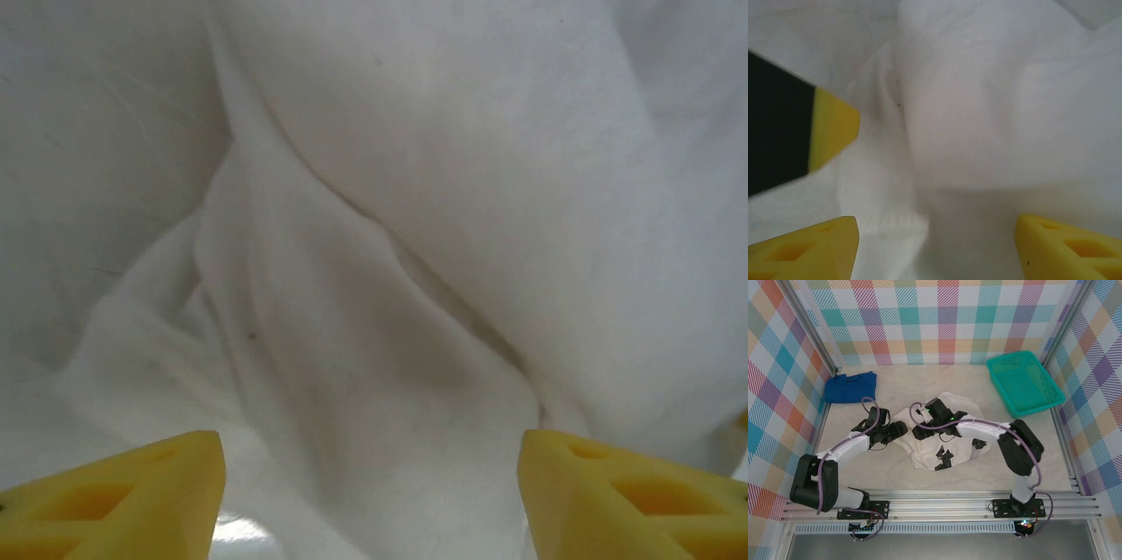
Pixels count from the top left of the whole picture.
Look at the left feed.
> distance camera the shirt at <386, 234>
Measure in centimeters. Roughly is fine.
~13 cm
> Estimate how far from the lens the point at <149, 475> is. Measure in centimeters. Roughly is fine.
~7 cm
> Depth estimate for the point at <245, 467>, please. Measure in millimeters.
~136 mm
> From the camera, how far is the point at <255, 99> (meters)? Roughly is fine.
~0.12 m
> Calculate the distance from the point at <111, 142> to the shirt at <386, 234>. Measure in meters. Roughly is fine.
~0.07 m
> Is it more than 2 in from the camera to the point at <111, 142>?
yes
